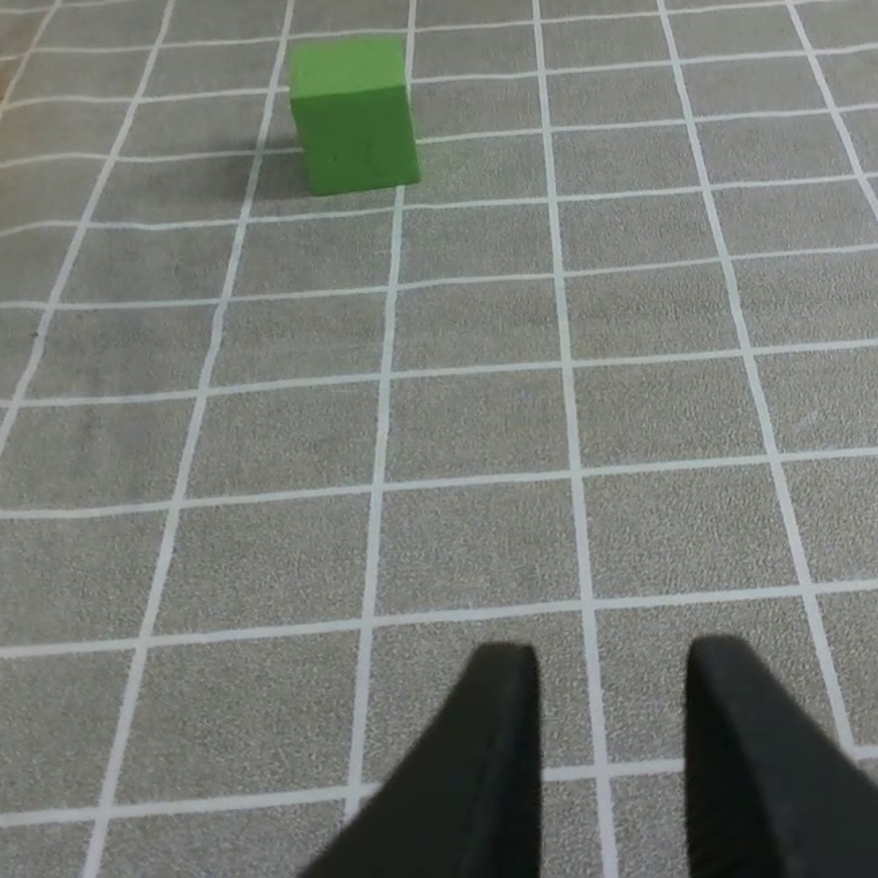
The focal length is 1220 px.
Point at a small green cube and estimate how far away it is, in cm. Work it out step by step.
Position in the image: (345, 72)
Edge pixels: (342, 39), (361, 190)
Span in the image = √((361 − 342)² + (190 − 39)²) = 152 px
True span ≈ 4.4 cm
Depth = focal length × true span / span in the image = 1220 × 4.4 / 152 = 35.3 cm
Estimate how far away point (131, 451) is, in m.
0.300
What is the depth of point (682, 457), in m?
0.289
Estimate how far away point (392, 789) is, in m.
0.087
